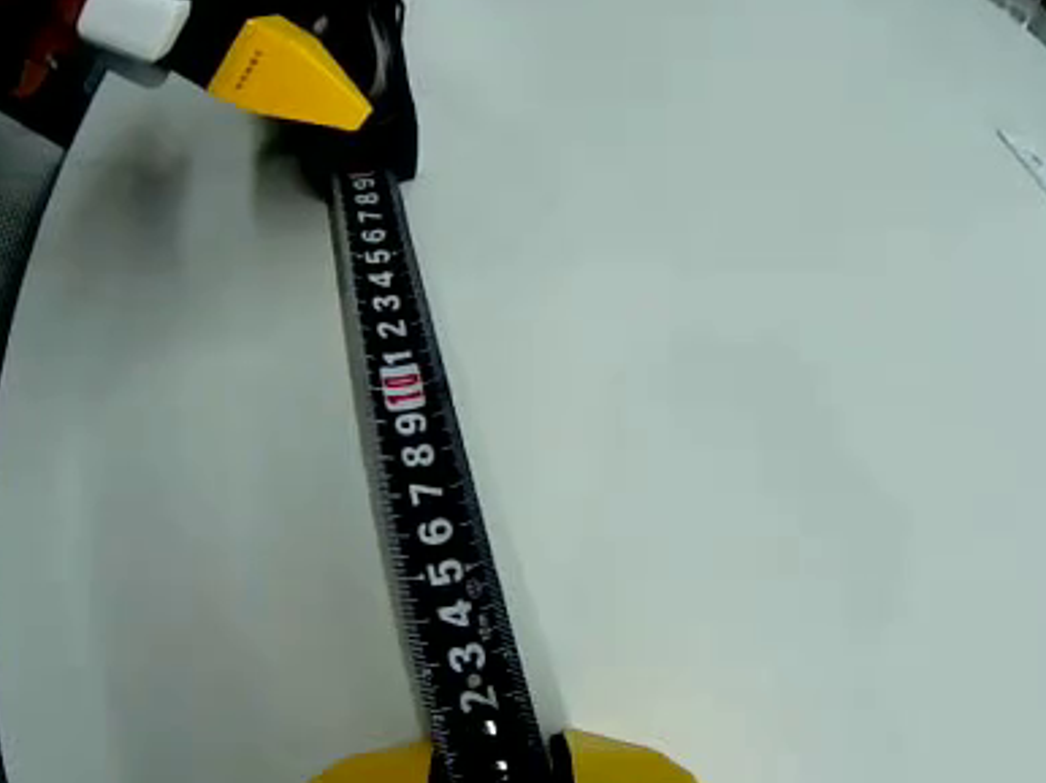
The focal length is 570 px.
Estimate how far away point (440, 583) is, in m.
0.12
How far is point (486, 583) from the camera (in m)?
0.13
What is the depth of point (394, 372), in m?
0.14
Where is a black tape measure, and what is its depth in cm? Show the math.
Pixel: (445, 583)
Edges: (374, 498), (471, 473)
Size in the image = √((471 - 374)² + (498 - 473)²) = 100 px
Actual size ≈ 2.4 cm
Distance from the camera = focal length × actual size / size in the image = 570 × 2.4 / 100 = 13.7 cm
